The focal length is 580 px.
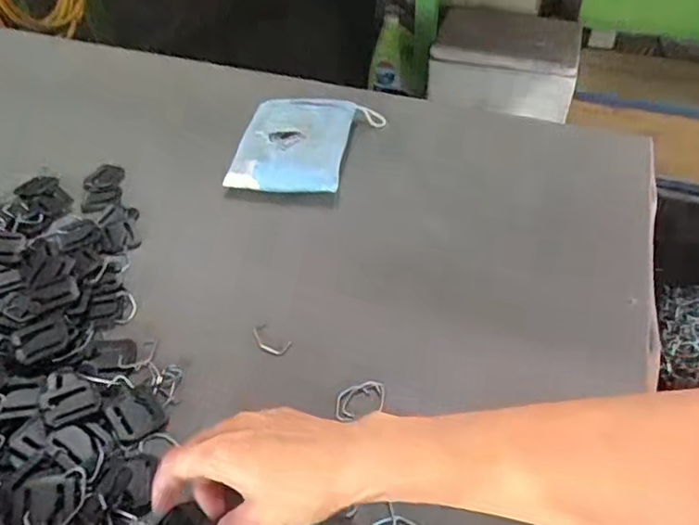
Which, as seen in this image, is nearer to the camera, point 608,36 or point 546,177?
point 546,177

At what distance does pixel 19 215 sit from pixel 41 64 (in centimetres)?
36.8

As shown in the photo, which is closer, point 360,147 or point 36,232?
point 36,232

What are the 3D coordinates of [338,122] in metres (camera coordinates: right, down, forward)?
(-0.012, -0.158, 0.658)

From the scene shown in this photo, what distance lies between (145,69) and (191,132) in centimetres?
10.3

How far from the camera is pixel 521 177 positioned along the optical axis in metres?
0.61

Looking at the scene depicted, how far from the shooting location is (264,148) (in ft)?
2.00

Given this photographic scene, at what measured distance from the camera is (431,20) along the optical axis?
1443mm

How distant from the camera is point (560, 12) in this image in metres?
2.36

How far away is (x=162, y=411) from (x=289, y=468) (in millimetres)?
153

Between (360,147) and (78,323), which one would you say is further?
(360,147)

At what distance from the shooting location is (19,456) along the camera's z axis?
0.39m

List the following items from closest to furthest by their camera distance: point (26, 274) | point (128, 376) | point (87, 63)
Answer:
1. point (128, 376)
2. point (26, 274)
3. point (87, 63)

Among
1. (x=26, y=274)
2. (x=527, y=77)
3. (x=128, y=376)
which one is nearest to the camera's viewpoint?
(x=128, y=376)

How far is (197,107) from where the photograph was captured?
0.73 meters

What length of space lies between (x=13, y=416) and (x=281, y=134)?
1.207 feet

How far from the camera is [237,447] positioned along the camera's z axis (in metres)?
0.32

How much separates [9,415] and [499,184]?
1.621 feet

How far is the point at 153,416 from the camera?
420mm

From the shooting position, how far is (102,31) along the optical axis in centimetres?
194.3

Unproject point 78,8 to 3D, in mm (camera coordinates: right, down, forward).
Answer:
(-849, -794, 1814)

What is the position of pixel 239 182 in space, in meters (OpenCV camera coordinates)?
(-0.113, -0.083, 0.597)

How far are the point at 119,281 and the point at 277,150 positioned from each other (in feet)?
0.68
